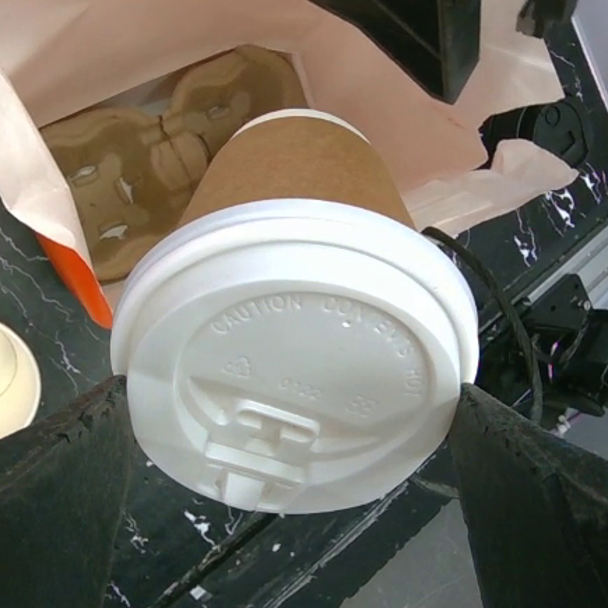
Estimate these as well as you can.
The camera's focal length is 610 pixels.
Suppose the cardboard carrier moved straight down the image without any sideways drift. Would it end up in the left half of the frame?
yes
If the arm carries something sideways from the takeout coffee to the cardboard carrier, which direction does it move across the picture, right or left?
left
If you swept your eyes up from the bottom edge of the picture, which of the cardboard carrier or the takeout coffee would you come to first?
the takeout coffee
In pixel coordinates where y counts downward from the top row, which of the cardboard carrier or the takeout coffee has the smaller y value?
the cardboard carrier
